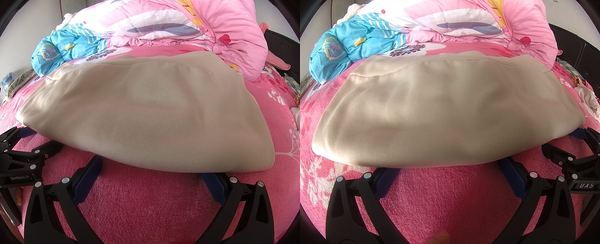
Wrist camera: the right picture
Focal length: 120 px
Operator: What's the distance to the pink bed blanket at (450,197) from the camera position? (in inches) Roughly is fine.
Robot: 3 in
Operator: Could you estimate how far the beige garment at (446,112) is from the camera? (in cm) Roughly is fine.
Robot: 11 cm
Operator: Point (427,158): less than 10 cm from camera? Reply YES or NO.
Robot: YES
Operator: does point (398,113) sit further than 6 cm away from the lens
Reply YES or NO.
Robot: YES
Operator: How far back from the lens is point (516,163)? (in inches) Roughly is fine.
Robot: 3 in
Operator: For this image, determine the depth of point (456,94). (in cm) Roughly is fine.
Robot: 12 cm
